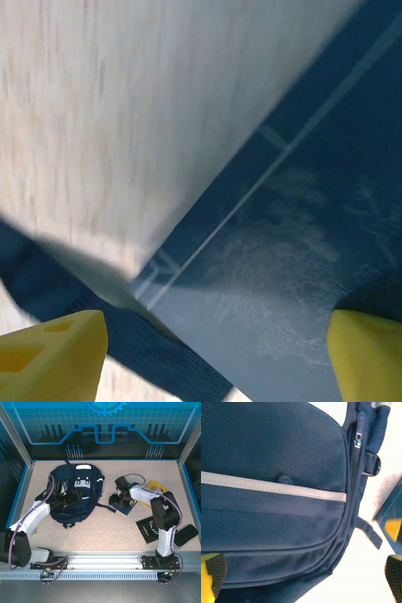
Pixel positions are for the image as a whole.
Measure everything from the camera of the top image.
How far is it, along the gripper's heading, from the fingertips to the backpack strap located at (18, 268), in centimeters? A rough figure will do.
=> 4
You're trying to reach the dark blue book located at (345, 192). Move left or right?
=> right
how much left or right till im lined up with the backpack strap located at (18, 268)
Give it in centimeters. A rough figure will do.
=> left: 8
